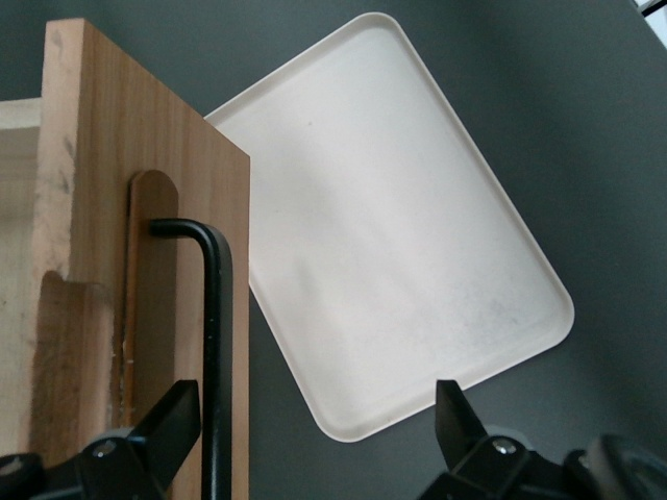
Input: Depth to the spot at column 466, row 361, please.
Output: 38.8 cm
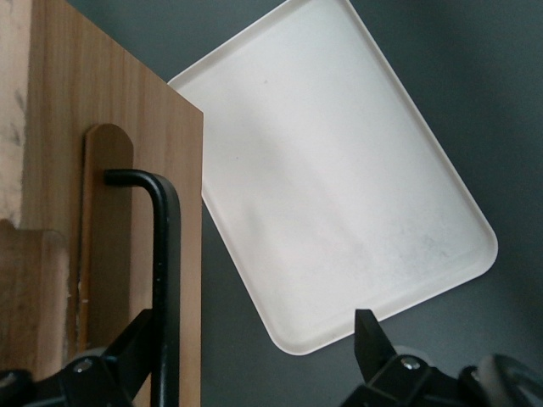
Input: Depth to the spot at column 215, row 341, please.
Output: 41.4 cm
